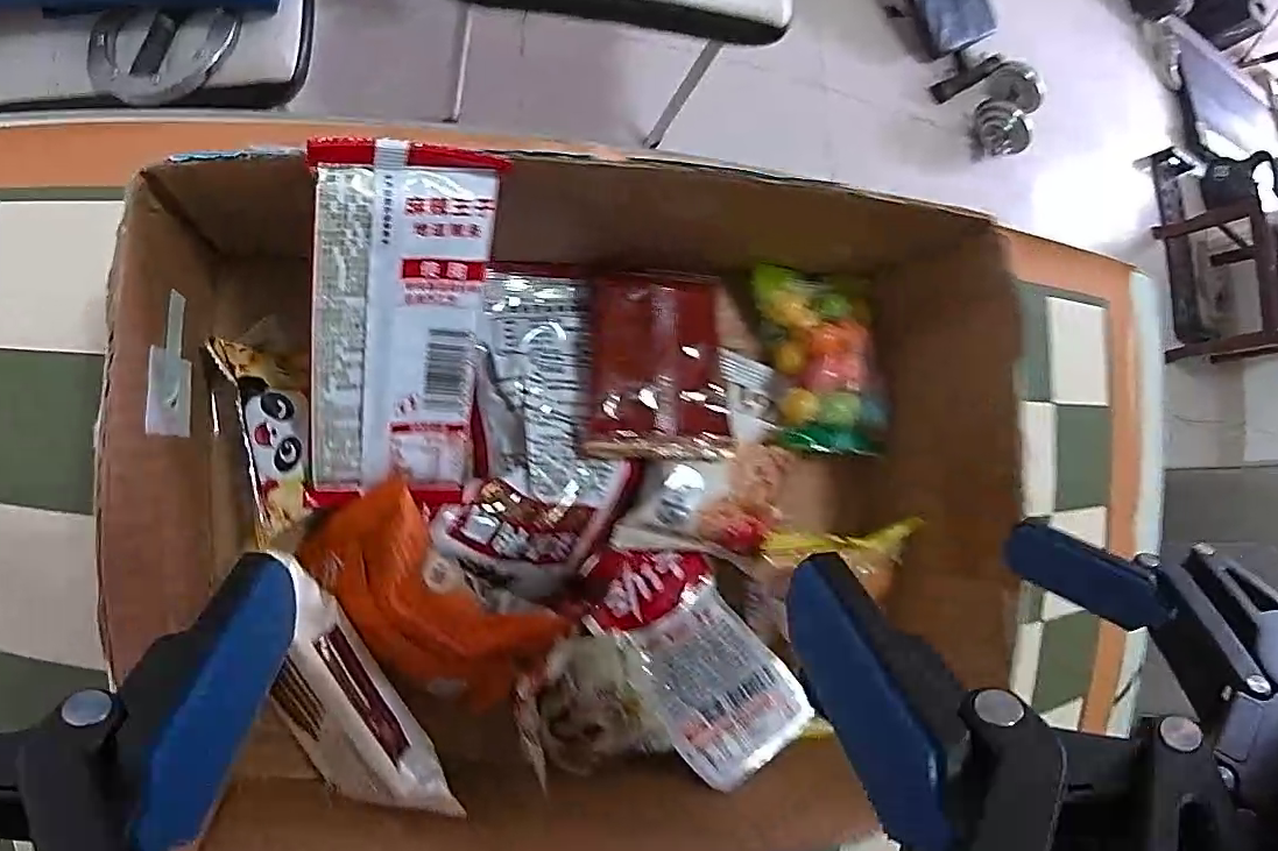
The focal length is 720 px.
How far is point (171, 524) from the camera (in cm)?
22.9
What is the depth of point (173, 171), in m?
0.20
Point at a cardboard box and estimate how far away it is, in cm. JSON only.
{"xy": [218, 231], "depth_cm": 25.1}
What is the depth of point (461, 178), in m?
0.21
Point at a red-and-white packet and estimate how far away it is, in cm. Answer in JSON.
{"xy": [400, 214], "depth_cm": 20.9}
